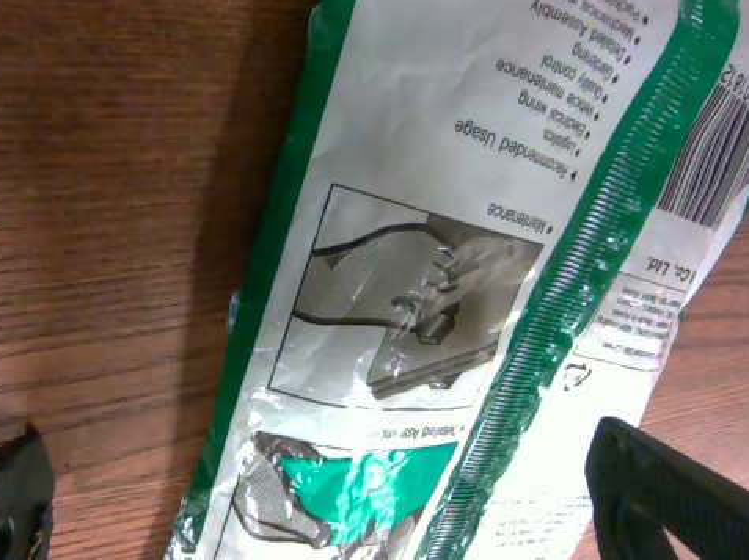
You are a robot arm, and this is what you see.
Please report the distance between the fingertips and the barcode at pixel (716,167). 11.2cm
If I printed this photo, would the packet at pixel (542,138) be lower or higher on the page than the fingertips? higher
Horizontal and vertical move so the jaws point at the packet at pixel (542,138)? right 4.5cm; up 5.4cm
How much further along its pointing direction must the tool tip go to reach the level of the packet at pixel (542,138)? 2.5cm
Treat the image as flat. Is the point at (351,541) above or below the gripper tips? below
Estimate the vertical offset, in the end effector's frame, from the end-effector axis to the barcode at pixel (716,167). up 4.5cm
